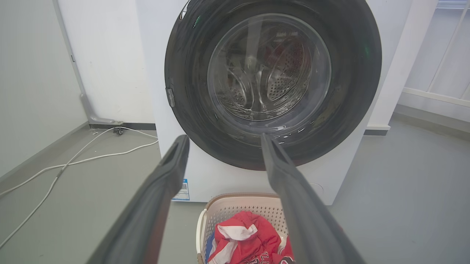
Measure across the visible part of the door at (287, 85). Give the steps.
Physical size ≈ 48.8 cm
Opposite edges: (165, 85), (377, 85)
Size in pixels = 377 - 165 = 212 px
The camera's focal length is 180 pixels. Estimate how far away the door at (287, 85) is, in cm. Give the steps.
Distance from the camera = focal length * physical size / size in pixels = 180 * 48.8 / 212 = 41.4 cm
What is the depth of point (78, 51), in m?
0.981
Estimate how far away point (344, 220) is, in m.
0.642
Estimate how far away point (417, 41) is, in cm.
92.6
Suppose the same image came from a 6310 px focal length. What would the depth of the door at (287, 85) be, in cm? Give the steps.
Distance from the camera = focal length * physical size / size in pixels = 6310 * 48.8 / 212 = 1452.5 cm
